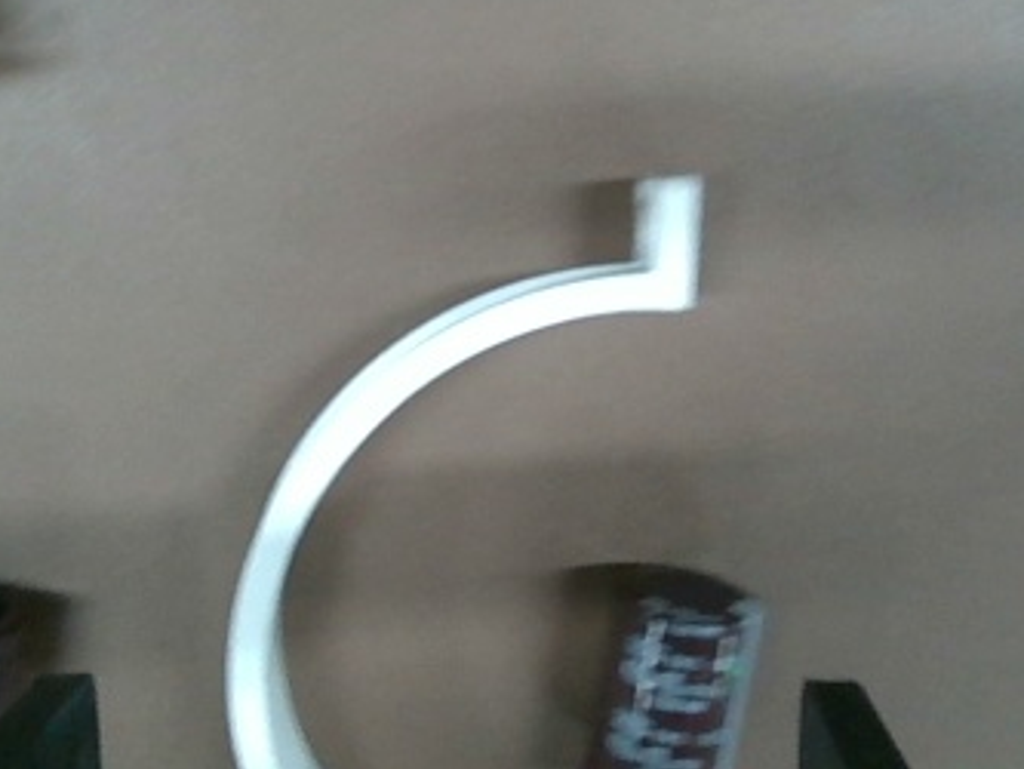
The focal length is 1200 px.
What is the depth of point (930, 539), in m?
0.269
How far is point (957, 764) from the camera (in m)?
0.279
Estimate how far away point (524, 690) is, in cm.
26.7
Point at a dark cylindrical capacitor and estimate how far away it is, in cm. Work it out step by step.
Position in the image: (668, 733)
Edge pixels: (610, 683), (742, 714)
Size in the image = √((742 − 610)² + (714 − 683)²) = 136 px
Physical size ≈ 2.7 cm
Depth = focal length × physical size ÷ size in the image = 1200 × 2.7 ÷ 136 = 23.8 cm
